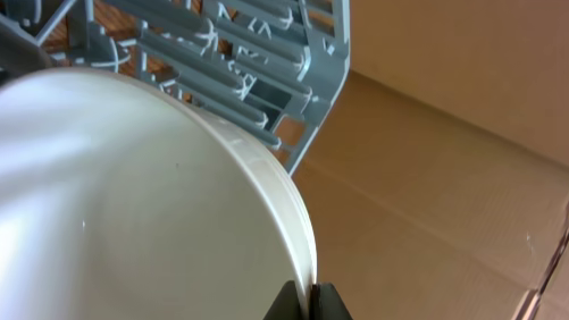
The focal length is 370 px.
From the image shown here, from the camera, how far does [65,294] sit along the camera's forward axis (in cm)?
14.1

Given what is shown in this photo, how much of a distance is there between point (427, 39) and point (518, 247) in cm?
35.6

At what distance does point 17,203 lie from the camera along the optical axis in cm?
12.7

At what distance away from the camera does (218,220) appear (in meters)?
0.144

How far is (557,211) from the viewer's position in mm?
544

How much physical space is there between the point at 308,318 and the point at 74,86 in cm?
8.5

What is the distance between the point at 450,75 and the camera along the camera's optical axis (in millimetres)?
469

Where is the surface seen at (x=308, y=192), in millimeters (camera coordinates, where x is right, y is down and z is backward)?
(41, 54, -611)

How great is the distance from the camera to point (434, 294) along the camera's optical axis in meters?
0.543

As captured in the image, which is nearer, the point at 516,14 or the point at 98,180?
the point at 98,180

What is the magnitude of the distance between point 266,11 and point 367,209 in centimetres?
42.1

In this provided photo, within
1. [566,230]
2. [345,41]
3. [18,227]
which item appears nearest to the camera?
[18,227]

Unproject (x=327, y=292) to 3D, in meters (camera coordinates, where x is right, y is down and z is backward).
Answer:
(0.010, 0.030, -0.083)

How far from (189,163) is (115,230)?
4.2 cm

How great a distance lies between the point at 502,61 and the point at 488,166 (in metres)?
0.231

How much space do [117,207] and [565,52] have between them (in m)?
0.402

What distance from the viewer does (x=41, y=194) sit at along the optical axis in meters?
0.131

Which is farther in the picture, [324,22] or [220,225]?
[324,22]

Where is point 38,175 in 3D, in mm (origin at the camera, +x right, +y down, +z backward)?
(-82, 5, -126)

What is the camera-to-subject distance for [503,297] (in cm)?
53.0

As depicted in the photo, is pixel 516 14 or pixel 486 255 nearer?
pixel 516 14

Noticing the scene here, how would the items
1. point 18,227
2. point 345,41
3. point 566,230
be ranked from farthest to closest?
point 566,230 → point 345,41 → point 18,227

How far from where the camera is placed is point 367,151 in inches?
23.85
